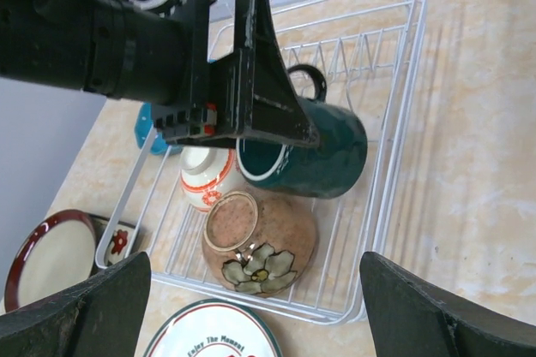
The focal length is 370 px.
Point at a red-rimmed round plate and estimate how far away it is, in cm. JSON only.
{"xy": [57, 254], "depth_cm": 64.9}
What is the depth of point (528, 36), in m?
0.398
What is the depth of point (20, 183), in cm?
76.0
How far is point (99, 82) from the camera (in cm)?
21.9
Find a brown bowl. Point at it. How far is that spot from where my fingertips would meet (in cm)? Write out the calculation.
Where the fingertips would meet: pixel (255, 259), depth ≈ 14.9 cm
Brown bowl: pixel (258, 233), depth ≈ 35.5 cm
Ahead = object depth − fingertip depth = 35.5 − 14.9 = 20.6 cm
Right of the fingertips ≈ -0.3 cm
Down from the fingertips ≈ 0.4 cm
Distance = √(ahead² + right² + down²) = √(20.6² + (-0.3)² + 0.4²) = 20.6 cm
